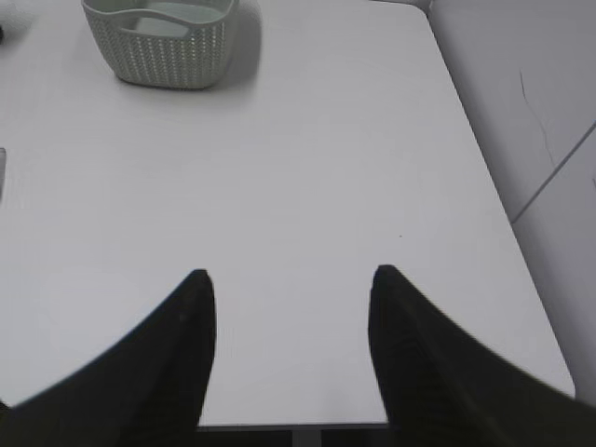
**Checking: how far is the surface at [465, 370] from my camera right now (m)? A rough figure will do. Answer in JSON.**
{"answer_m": 0.07}

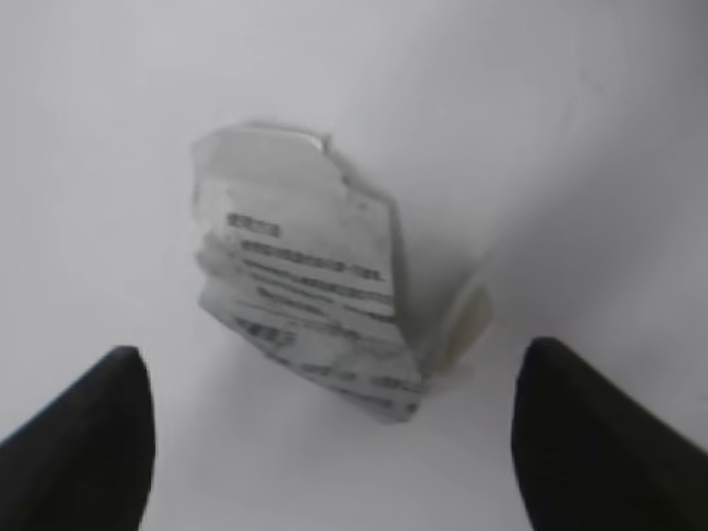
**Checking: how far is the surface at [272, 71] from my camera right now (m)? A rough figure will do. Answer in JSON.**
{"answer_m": 0.16}

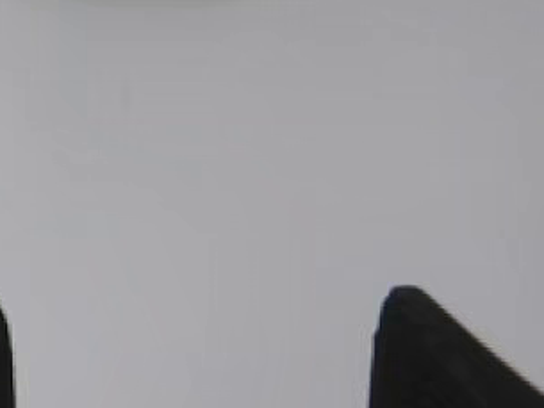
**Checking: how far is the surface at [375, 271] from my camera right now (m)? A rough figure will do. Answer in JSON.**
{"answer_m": 0.40}

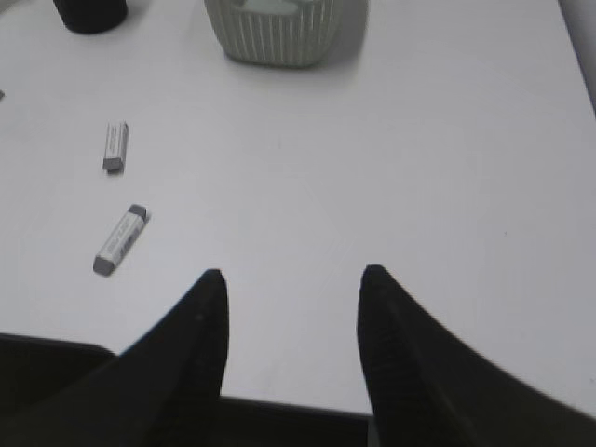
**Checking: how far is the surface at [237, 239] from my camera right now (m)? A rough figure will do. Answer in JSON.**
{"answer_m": 0.39}

